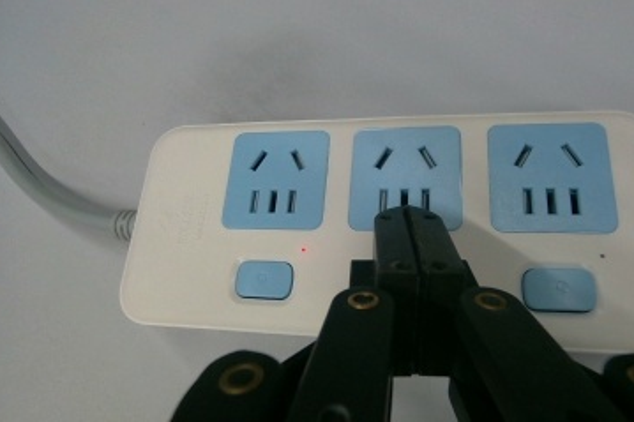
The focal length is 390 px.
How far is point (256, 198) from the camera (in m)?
0.125
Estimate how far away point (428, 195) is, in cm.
11.5
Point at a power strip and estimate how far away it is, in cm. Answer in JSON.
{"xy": [543, 186], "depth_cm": 11.0}
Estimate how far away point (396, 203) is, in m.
0.116
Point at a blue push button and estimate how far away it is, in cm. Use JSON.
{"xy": [558, 290], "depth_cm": 10.1}
